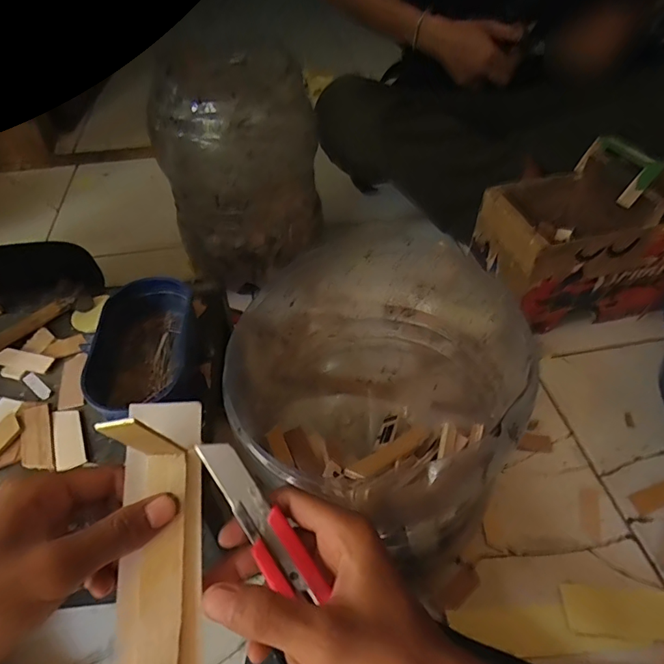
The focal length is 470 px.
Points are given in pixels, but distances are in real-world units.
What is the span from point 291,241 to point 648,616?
64.3 centimetres

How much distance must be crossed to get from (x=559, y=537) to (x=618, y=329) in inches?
14.86

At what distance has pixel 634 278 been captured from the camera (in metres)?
0.697

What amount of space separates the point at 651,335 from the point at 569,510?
33.2 centimetres

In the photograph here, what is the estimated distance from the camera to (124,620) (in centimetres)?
23.5

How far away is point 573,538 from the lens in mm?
523

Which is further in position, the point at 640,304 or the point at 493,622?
the point at 640,304

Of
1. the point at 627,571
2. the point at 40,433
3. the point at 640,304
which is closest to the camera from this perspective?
the point at 40,433

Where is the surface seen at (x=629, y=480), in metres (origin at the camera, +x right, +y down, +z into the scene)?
(0.360, 0.180, 0.566)

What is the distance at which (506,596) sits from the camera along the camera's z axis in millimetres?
482

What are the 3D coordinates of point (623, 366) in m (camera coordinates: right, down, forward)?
(0.424, 0.050, 0.679)

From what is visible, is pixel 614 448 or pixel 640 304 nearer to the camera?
pixel 614 448

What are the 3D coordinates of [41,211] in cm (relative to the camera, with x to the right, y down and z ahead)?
(-63.1, -26.3, 101.8)

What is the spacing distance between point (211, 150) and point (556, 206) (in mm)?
541

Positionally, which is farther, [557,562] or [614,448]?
[614,448]

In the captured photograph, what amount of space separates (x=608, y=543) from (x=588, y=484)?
68mm

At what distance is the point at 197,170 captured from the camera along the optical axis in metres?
0.630

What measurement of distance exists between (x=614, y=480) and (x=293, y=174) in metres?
0.582

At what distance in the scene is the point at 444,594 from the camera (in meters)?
0.484

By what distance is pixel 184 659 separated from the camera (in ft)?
0.767

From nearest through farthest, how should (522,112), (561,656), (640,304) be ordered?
(561,656) → (640,304) → (522,112)

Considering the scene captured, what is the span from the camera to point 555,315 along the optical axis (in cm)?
71.2

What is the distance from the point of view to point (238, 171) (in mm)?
627
